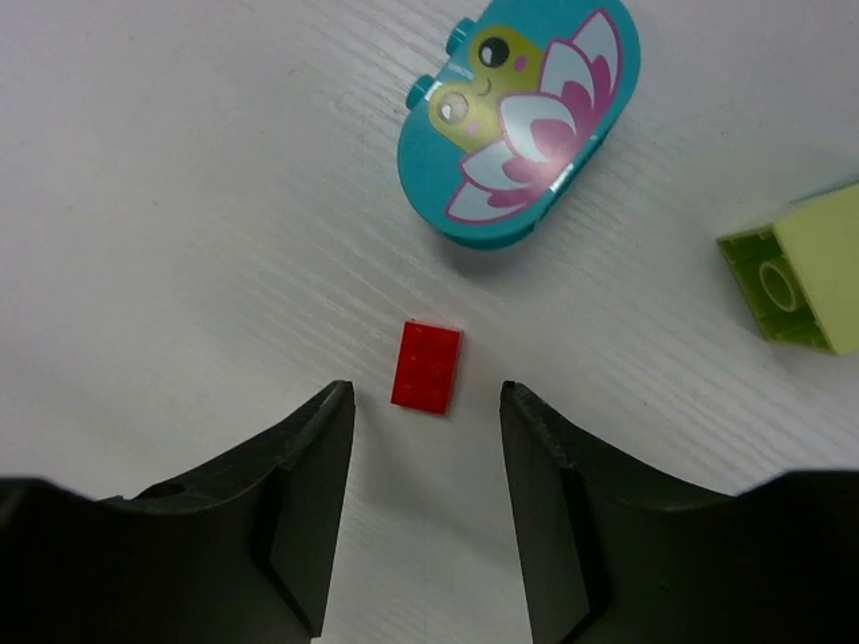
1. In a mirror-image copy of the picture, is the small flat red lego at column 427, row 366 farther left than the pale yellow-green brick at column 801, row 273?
No.
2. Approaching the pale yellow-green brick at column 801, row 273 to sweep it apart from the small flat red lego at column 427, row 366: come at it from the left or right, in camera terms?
Left.
